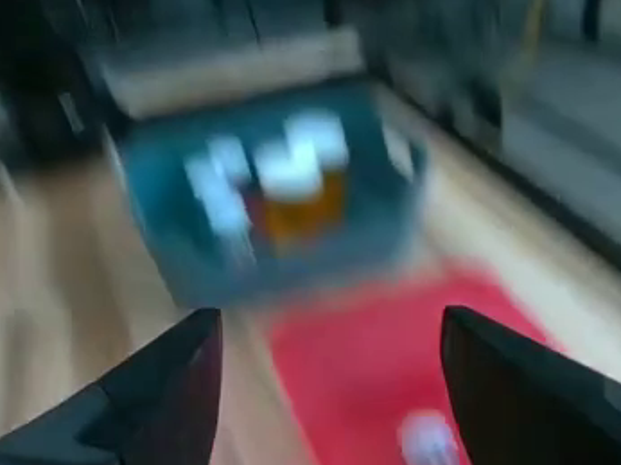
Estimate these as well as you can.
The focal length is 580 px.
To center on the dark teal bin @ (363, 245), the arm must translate right.
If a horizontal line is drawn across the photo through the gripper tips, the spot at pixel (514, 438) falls below it.
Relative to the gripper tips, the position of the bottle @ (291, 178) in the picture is higher.
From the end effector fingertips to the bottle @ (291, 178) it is 0.305 metres.
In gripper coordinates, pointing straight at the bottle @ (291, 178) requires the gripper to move down.
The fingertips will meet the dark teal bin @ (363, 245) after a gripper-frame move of 0.041 metres right, 0.093 metres down and 0.274 metres forward.
